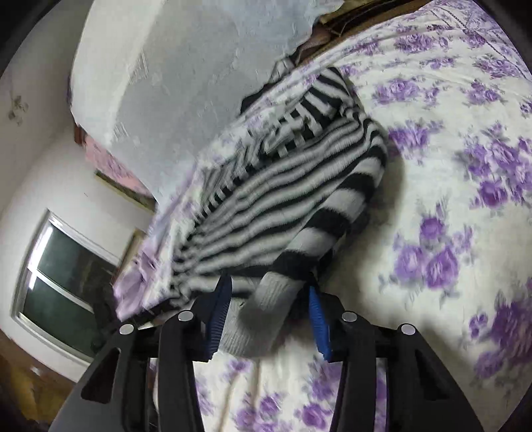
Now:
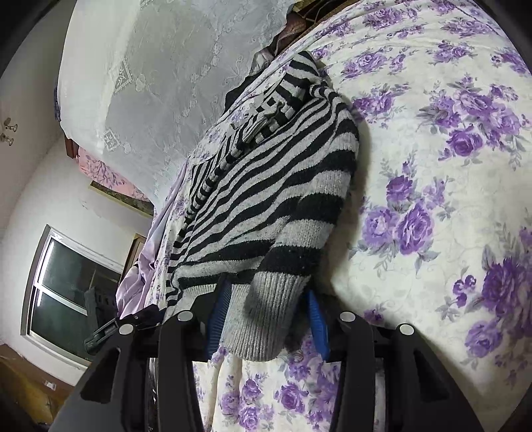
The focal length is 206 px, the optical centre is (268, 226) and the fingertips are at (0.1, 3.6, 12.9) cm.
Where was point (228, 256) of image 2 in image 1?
[249, 272]
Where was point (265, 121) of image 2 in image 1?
[292, 136]
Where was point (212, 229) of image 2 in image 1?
[228, 241]
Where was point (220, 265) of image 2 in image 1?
[240, 279]
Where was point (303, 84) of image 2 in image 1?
[335, 103]
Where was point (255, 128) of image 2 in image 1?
[281, 141]
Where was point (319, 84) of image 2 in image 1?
[351, 107]
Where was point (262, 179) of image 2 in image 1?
[290, 199]
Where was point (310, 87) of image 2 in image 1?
[342, 107]
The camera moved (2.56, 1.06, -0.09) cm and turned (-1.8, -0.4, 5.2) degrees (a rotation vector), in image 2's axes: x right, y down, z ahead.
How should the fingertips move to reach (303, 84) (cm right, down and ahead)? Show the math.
In image 1: (335, 103)
Lens distortion: too large to triangulate
Depth by eye ≈ 20.3 cm
Right of the camera ≈ 4.3 cm
Down from the camera ≈ -17.3 cm
Offset = (right, down, depth) − fingertips = (4.3, -17.3, 20.3) − (0.1, 3.6, 12.9) = (4.2, -20.9, 7.4) cm
Between the fingers? no
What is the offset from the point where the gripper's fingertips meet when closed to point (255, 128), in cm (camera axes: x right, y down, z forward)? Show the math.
In image 1: (281, 141)
Lens distortion: too large to triangulate
Depth by eye ≈ 25.9 cm
Right of the camera ≈ -1.7 cm
Down from the camera ≈ -13.6 cm
Offset = (right, down, depth) − fingertips = (-1.7, -13.6, 25.9) − (0.1, 3.6, 12.9) = (-1.8, -17.2, 13.0) cm
Between the fingers? no
